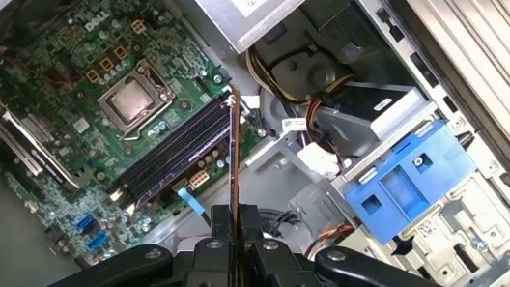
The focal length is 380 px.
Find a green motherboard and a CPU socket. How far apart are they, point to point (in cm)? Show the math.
Green motherboard: at (118, 73), depth ≈ 38.7 cm
CPU socket: at (135, 100), depth ≈ 38.7 cm
Offset in the image plane ≈ 3.3 cm
Depth offset = 38.7 - 38.7 = 0.0 cm
Distance = √(offset in the image plane² + depth offset²) = √(3.3² + 0.0²) = 3.3 cm
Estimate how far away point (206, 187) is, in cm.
40.9
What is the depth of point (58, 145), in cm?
34.3
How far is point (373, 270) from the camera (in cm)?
10.0
